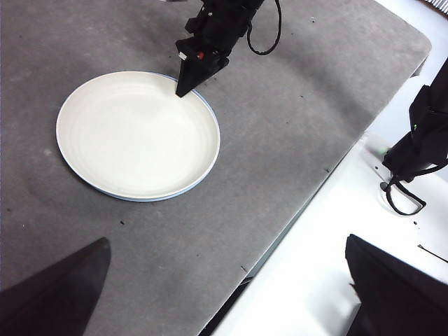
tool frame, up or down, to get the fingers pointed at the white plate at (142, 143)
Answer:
down
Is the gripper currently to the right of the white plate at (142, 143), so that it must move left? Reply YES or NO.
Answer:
YES
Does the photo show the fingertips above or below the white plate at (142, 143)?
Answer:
below
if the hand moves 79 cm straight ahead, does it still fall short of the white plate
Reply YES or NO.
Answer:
NO
